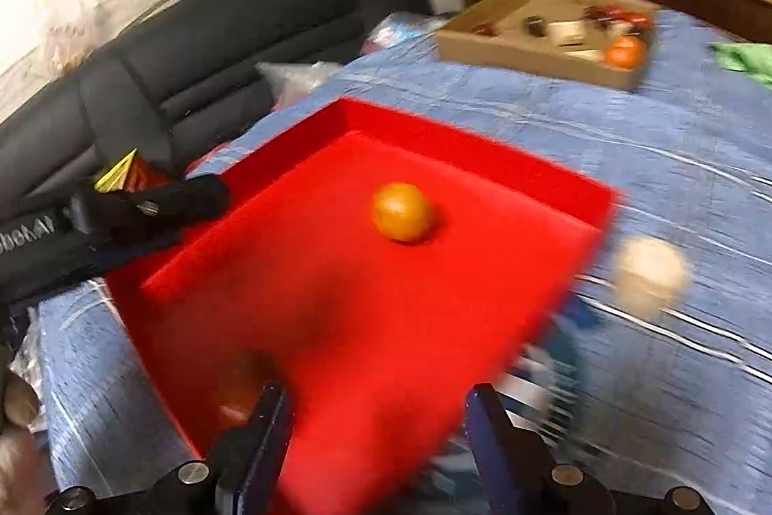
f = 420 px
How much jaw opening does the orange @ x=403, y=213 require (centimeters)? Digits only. 3.5
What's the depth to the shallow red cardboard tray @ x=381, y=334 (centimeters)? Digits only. 21.0
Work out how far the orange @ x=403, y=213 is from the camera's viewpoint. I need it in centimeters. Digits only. 23.0
